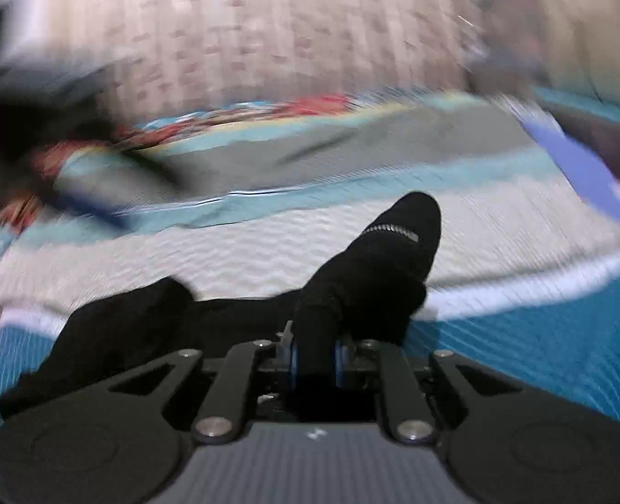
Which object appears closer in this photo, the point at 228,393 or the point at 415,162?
the point at 228,393

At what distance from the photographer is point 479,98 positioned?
2.479 ft

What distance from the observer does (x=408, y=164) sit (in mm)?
686

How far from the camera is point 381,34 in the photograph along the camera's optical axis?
3.962 feet

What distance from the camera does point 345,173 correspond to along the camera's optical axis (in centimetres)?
71.5

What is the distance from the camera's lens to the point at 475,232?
43.2 centimetres

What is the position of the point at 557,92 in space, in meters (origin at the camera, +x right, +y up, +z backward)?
(0.634, 0.408, -0.632)

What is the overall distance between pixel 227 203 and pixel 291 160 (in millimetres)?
190

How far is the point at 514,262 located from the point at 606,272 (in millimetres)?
121

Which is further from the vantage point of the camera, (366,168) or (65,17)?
(65,17)

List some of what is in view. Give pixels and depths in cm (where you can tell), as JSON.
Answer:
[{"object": "pants", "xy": [367, 275]}, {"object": "curtain", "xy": [299, 38], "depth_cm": 126.2}, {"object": "zipper", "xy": [390, 229]}]

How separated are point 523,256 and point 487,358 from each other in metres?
0.176

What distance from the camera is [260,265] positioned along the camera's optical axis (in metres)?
0.488

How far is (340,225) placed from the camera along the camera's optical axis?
55.0 cm

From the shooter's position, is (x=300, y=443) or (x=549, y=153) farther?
(x=549, y=153)

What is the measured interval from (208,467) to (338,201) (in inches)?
24.47

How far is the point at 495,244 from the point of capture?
1.299ft

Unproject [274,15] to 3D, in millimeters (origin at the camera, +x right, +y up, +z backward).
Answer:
(-157, 1015, -1207)
